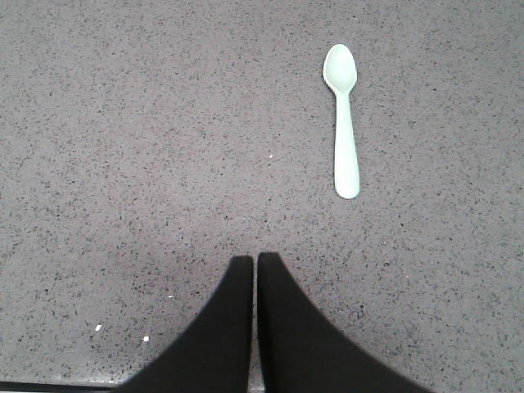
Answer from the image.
**How far apart sideways are the gripper tips and the spoon, and in what direction? (in mm) A rough figure will do. Positive means left.**
-88

**How far to go forward till I'm level with the spoon? (in mm) A rough figure will do.**
303

